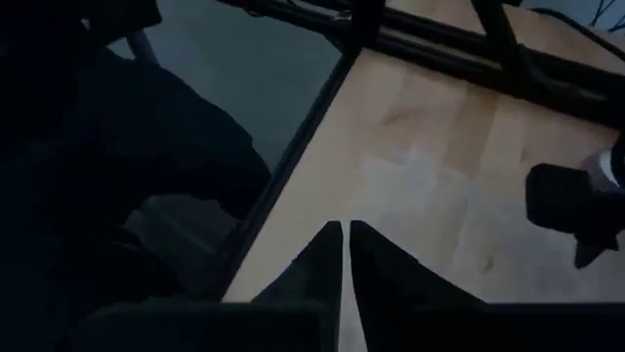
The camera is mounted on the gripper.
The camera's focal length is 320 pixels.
Checking: how far is point <480, 205> from point <240, 154>?
[A] 19 centimetres [B] 30 centimetres
B
ok so point <480, 205> and point <460, 291>, which one is further away from the camera in this shot
[A] point <460, 291> [B] point <480, 205>
B
What distance is point <240, 154> from the camera at?
[A] 41 centimetres [B] 16 centimetres [C] 10 centimetres [D] 26 centimetres
A
Point <542, 234> nearer to the lens than point <410, 274>?
[A] No [B] Yes
A
From where this photo was taken, how far away is point <586, 271>?
[A] 62 centimetres [B] 34 centimetres
B
